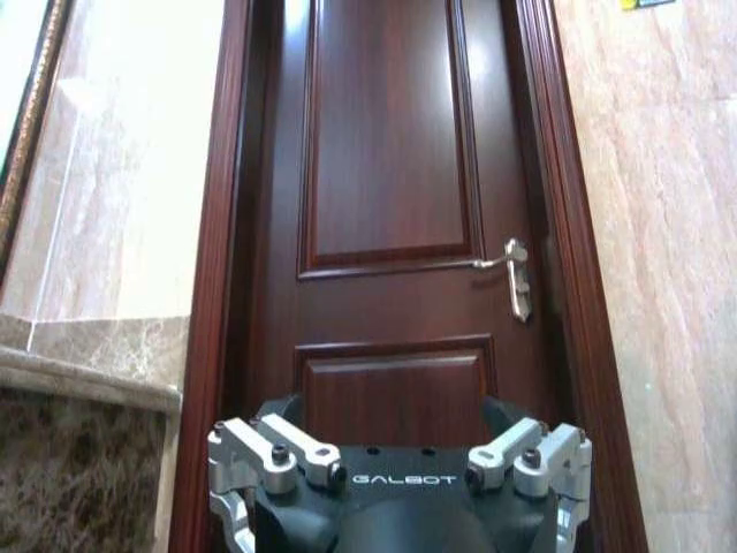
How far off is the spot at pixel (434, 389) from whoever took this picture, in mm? The spot at pixel (434, 389) has a depth from the camera of 830 millimeters.
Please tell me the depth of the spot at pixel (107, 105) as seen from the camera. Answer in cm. The spot at pixel (107, 105) appears at a camera distance of 101.1 centimeters.
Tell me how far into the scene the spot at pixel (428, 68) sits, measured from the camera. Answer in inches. The estimated depth of the spot at pixel (428, 68) from the camera is 40.6 inches.
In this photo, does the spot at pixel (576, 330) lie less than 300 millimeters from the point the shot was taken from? nope
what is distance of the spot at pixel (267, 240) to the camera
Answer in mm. From the viewpoint of this photo, the spot at pixel (267, 240) is 967 millimeters away.
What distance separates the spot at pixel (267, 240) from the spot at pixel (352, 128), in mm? The actual distance between the spot at pixel (267, 240) and the spot at pixel (352, 128) is close to 322 millimeters.
